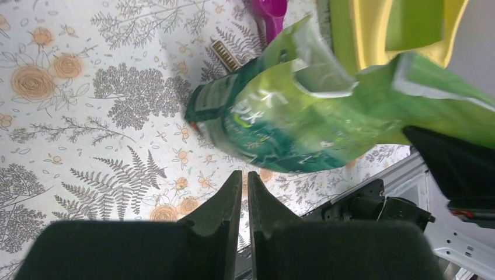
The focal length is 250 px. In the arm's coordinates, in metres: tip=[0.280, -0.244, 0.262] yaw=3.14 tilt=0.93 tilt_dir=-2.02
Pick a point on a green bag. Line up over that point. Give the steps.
Green bag: pixel (293, 116)
Going straight down, the gripper lands at: (162, 146)
Error right in the picture ≈ 0.085 m
Error up in the picture ≈ 0.038 m
Picture right, in the arm's axes = (cos(yaw), sin(yaw)) = (cos(3.14), sin(3.14)) = (-1.000, 0.002)
Picture up, in the arm's axes = (-sin(yaw), cos(yaw)) = (-0.002, -1.000)
Move = error right × picture right + error up × picture up = 0.085 × (-1.000, 0.002) + 0.038 × (-0.002, -1.000) = (-0.085, -0.038) m
Goal = tip + move = (0.280, -0.244) + (-0.085, -0.038) = (0.195, -0.282) m
Length of the move = √((-0.085)² + (-0.038)²) = 0.093 m
Lined up before the move (within 0.02 m)? 0.093 ≥ 0.02, so no
